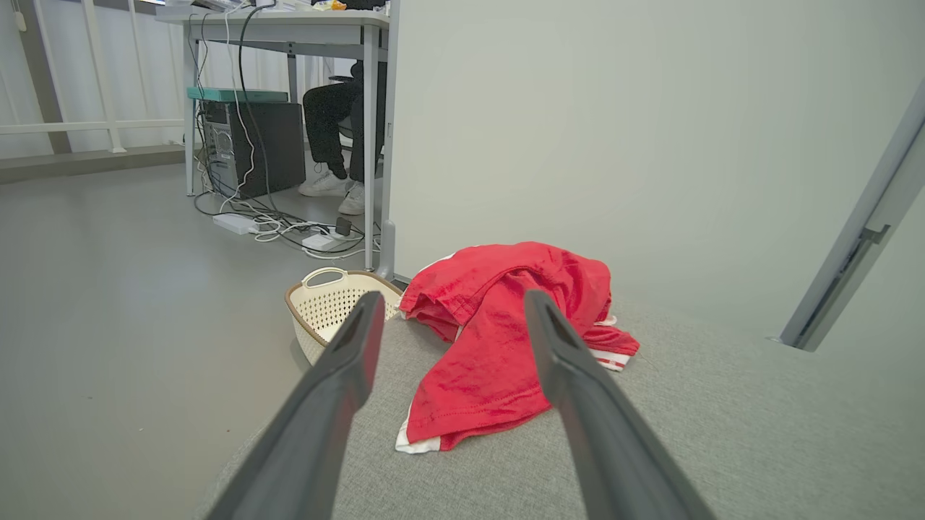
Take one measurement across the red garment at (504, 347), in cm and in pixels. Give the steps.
Physical size ≈ 16.9 cm
Opposite edges: (465, 249), (533, 416)
Size in the image = √((533 - 465)² + (416 - 249)²) = 180 px
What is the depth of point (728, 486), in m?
0.236
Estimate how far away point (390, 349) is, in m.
0.348
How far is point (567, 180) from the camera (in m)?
0.798
